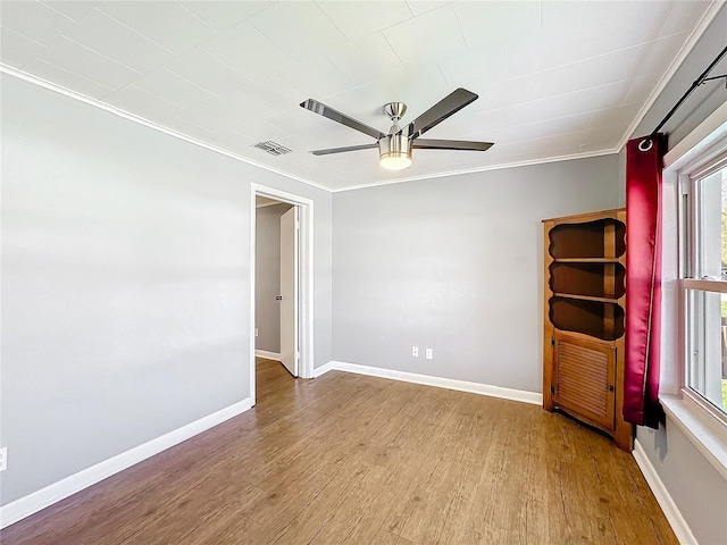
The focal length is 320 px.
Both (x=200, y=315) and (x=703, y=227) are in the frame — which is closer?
(x=703, y=227)

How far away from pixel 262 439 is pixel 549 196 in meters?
3.45

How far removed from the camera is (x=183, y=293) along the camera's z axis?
8.47 ft

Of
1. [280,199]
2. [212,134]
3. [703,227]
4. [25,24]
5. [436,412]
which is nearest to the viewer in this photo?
[25,24]

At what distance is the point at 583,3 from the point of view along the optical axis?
131 centimetres

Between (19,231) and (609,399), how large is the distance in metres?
4.07

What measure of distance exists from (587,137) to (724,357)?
1.86 meters

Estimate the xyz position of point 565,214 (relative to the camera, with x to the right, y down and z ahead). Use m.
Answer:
(1.97, -0.57, 3.11)

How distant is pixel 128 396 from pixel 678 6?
365cm

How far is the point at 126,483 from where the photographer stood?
81.8 inches

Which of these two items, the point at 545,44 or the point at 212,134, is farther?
the point at 212,134

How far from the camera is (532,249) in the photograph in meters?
3.23

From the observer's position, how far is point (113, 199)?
7.06ft

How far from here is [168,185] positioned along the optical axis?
8.15 feet

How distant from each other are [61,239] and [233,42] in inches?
60.7

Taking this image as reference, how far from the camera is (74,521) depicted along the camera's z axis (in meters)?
1.76

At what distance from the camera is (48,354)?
6.14 feet

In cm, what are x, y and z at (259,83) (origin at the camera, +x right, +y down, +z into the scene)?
(-60, -110, 186)

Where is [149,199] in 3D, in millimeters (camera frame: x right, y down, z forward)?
(-1578, -540, 2352)

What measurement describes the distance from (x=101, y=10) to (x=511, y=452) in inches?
136

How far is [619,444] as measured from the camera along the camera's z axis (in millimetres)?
2398

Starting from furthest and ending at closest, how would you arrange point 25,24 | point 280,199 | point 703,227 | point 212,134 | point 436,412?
point 280,199, point 436,412, point 212,134, point 703,227, point 25,24

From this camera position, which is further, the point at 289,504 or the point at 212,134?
the point at 212,134
